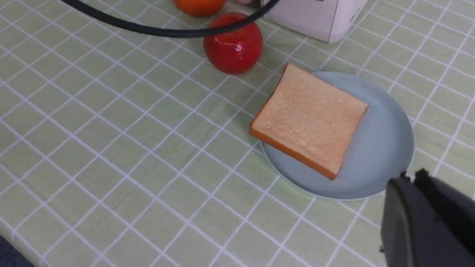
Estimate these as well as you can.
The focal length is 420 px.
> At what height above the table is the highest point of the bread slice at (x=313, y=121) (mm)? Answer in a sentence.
The top of the bread slice at (x=313, y=121) is 51 mm above the table.
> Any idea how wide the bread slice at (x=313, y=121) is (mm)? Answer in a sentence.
For the bread slice at (x=313, y=121), the width is 107 mm.
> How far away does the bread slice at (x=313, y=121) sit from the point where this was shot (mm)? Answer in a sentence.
The depth of the bread slice at (x=313, y=121) is 497 mm.
